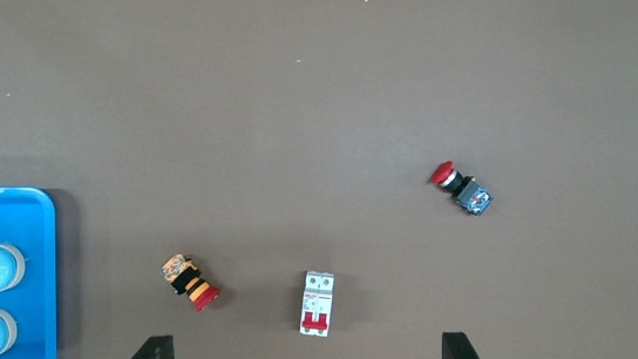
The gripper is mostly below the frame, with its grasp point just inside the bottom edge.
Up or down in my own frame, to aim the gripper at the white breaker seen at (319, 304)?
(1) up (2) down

2

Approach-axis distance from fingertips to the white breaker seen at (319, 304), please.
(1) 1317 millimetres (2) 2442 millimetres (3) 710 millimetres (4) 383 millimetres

4

